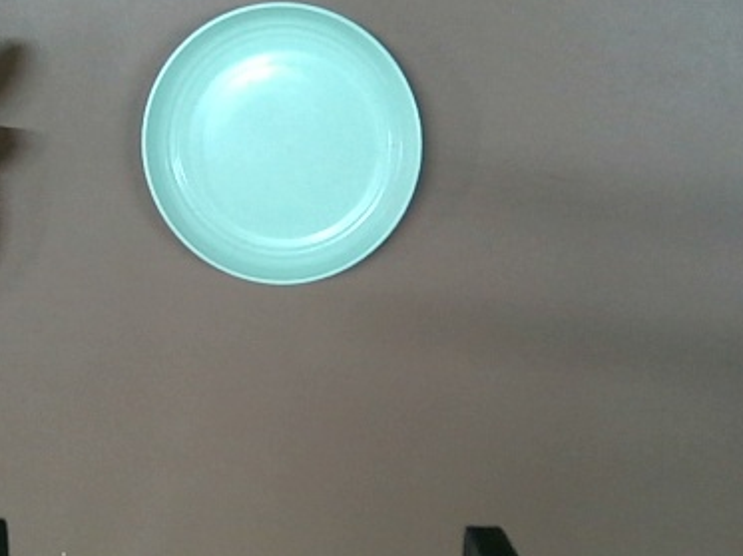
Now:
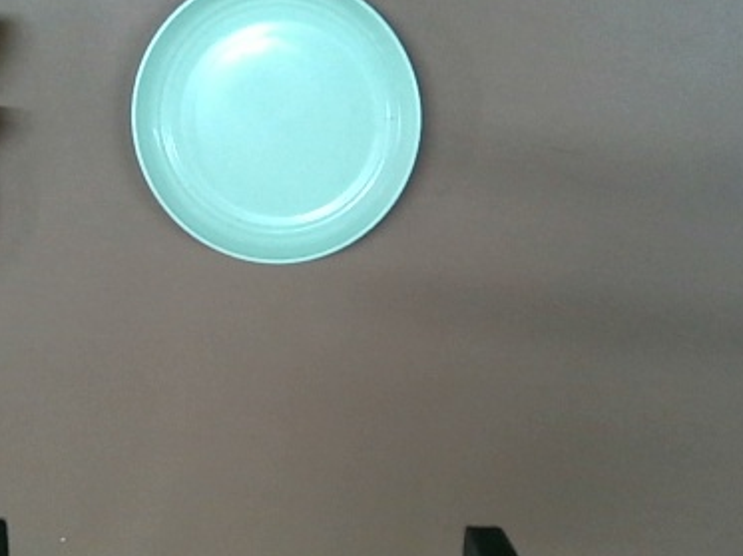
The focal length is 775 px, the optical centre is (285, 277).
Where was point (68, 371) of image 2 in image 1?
[73, 387]
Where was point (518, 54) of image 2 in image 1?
[515, 85]
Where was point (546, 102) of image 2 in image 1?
[542, 131]
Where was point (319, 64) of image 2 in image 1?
[324, 92]
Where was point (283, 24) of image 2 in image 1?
[290, 54]
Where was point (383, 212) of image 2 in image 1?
[384, 235]
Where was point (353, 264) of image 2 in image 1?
[354, 285]
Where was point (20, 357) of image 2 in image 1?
[26, 373]
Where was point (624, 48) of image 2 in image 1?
[617, 81]
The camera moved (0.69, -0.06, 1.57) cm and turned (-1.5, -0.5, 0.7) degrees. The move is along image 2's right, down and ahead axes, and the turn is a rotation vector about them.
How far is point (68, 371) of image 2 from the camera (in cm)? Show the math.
Same point in image 1: (73, 387)
Lens distortion: small
With the camera's turn undone = (73, 387) rotated by (1.5, 0.5, -0.7) degrees = (82, 369)
Shift in x = 82 - 68 = 14 px
Pixels from centre = 82 - 285 = -203 px
Depth = (focal length × move right - pixels from centre × move ahead) / shift = (775 × 0.69 - (-203) × 1.57) / 14 = (534.75 - (-318.71)) / 14 = 853.46 / 14 = 61.0 cm
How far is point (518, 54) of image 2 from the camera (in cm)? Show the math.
Same point in image 1: (515, 85)
Lens distortion: small
With the camera's turn undone = (515, 85) rotated by (1.5, 0.5, -0.7) degrees = (521, 60)
Shift in y = 60 - 54 = 6 px, too small to triangulate
Estimated depth ≈ 52.8 cm
